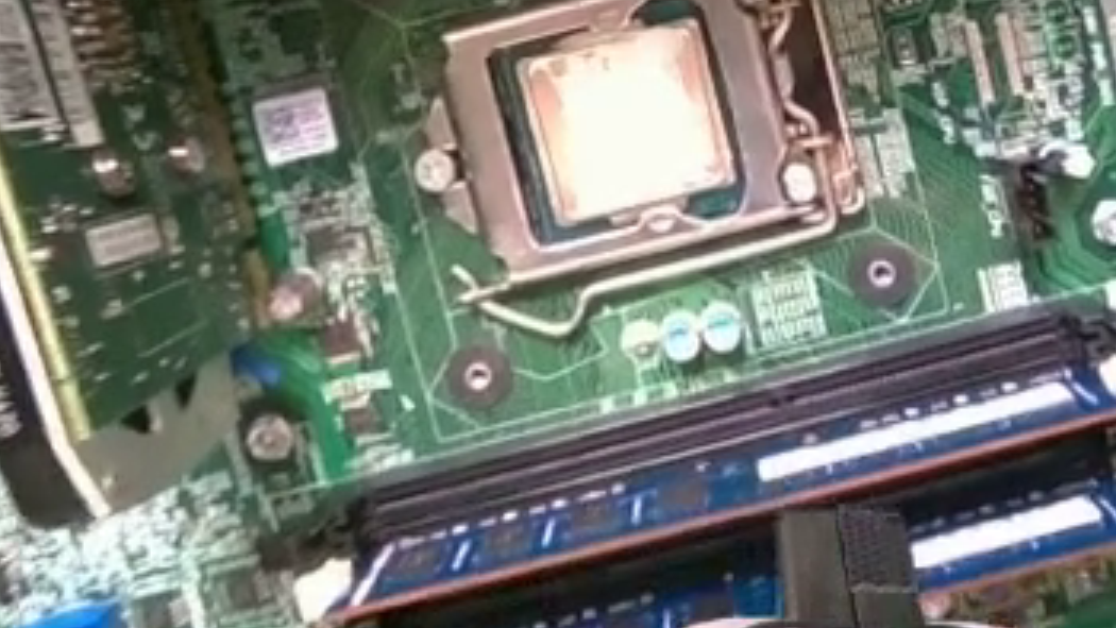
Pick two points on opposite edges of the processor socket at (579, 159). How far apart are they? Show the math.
Real span ≈ 7.2 cm
Endpoints: (440, 200), (835, 86)
Apparent span = √((835 − 440)² + (200 − 86)²) = 411 px
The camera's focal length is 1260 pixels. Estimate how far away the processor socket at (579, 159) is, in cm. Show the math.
Depth = focal length × real span ÷ apparent span = 1260 × 7.2 ÷ 411 = 22.1 cm
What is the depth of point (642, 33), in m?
0.218
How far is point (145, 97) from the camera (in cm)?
19.0
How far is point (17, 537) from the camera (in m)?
0.225
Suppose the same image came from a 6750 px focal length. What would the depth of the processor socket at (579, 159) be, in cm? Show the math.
Depth = focal length × real span ÷ apparent span = 6750 × 7.2 ÷ 411 = 118.2 cm
